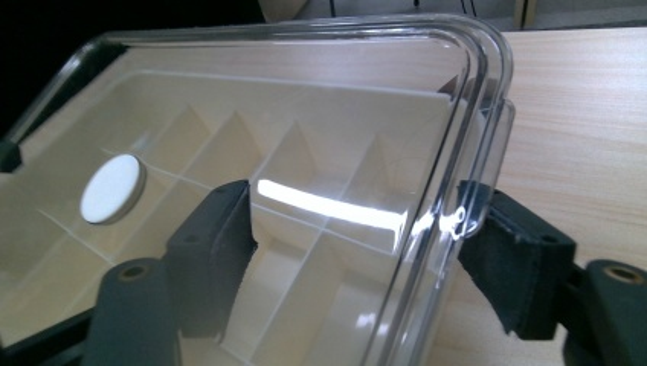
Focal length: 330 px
(1) At what distance from the camera does point (400, 153) appear? Report lengths in inches.
Solution: It's roughly 7.3 in from the lens.
(2) Depth reading at point (74, 136)? Report lengths in inches.
Solution: The depth is 10.2 in.
(3) From where this photo was taken, how far away is point (528, 285)? Report lengths in inches.
Solution: About 2.6 in from the camera.
(4) Point (112, 284) — depth? Report lengths in inches.
Solution: I'd estimate 2.4 in.
(5) What depth does the camera see point (179, 253) at? Report lengths in inches.
Solution: Point (179, 253) sits about 2.7 in away.
(6) Which one is more in the foreground, point (614, 293) or point (348, 121)?
Solution: The closer one is point (614, 293).
